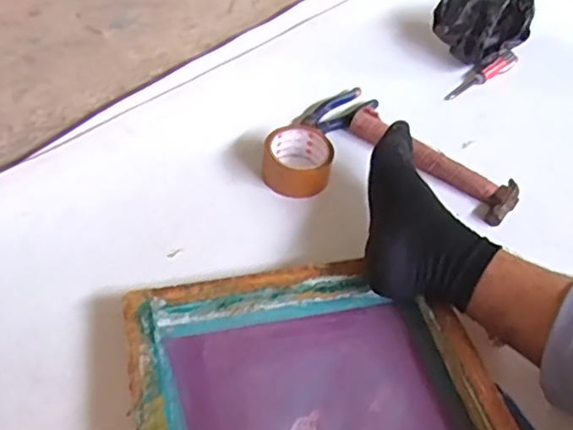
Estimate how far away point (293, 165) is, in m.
0.819
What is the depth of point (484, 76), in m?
1.038
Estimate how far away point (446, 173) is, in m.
0.870
